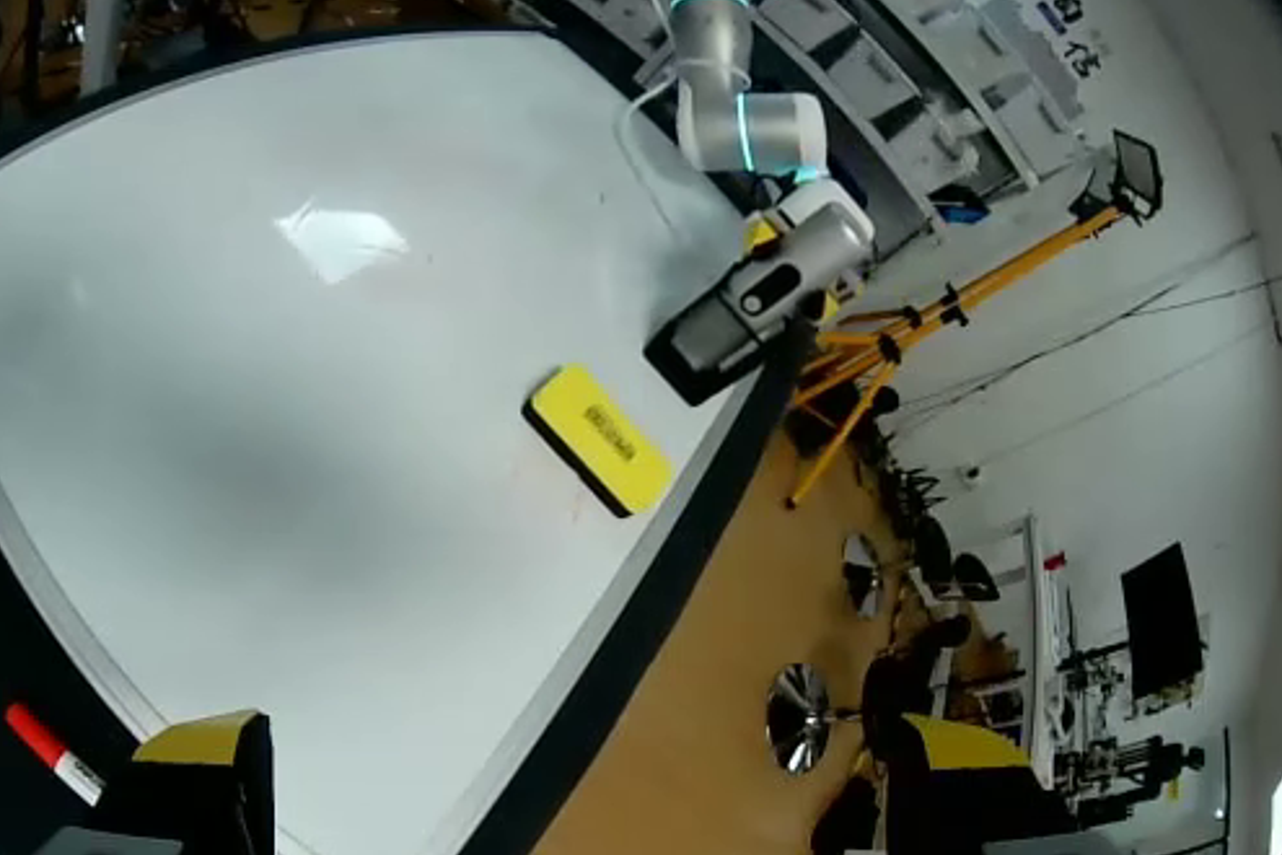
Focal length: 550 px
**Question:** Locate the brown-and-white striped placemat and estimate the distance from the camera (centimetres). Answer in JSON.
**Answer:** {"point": null, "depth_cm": null}

